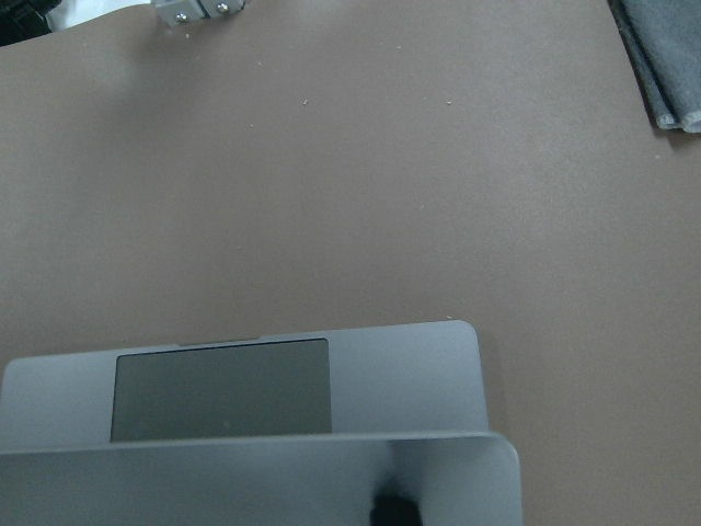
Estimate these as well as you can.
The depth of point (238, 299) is 32.4 centimeters.
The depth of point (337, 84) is 35.4 centimeters.
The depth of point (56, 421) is 31.8 centimeters.
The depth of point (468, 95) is 33.2 centimeters.
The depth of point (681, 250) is 28.0 centimeters.
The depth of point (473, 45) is 34.1 centimeters.
